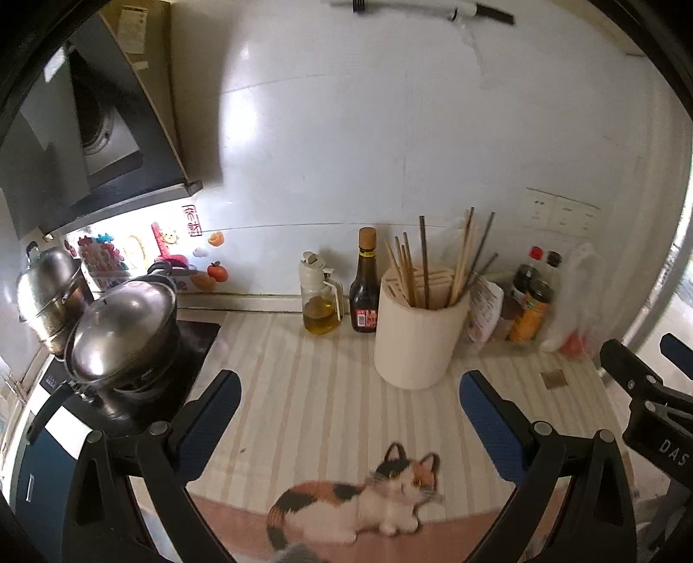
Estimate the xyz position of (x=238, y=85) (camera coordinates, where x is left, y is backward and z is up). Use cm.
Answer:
(19.4, -32.4, 36.3)

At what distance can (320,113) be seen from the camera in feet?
1.200

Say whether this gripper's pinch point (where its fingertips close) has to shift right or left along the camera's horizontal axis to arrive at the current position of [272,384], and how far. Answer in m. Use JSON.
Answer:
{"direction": "left", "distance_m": 0.148}

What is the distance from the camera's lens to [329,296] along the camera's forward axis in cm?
52.6

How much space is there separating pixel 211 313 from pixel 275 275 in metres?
0.221

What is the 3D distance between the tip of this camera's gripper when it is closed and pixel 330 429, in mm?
336

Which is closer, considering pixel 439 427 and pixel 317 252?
pixel 439 427

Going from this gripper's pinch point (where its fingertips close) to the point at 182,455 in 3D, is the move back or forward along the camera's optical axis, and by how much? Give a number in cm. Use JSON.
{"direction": "back", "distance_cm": 6.9}

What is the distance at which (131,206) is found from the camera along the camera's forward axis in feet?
1.263

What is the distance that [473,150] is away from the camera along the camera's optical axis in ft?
1.265

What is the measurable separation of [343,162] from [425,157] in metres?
0.143

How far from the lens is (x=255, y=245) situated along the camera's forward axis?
0.538 m

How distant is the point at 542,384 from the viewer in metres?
0.437

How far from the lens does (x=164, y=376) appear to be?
1.448 ft

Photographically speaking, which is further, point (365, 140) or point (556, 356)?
point (556, 356)

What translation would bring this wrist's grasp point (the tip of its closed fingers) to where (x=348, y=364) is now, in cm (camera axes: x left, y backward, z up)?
(0.3, -38.3, -10.1)

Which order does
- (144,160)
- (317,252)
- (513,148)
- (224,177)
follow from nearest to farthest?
1. (144,160)
2. (513,148)
3. (224,177)
4. (317,252)

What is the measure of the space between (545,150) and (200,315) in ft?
2.901

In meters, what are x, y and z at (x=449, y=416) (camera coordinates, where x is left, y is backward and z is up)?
(-0.175, -0.411, -0.214)

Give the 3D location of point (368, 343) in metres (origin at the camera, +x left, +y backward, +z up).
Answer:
(-0.040, -0.553, -0.102)

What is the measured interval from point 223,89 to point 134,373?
526 mm

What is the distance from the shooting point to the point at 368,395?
17.98 inches

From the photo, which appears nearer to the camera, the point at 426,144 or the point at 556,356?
the point at 426,144

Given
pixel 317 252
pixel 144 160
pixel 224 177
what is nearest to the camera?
pixel 144 160

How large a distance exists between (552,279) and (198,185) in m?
0.708

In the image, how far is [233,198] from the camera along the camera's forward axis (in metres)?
0.468

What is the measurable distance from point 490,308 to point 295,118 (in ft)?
1.561
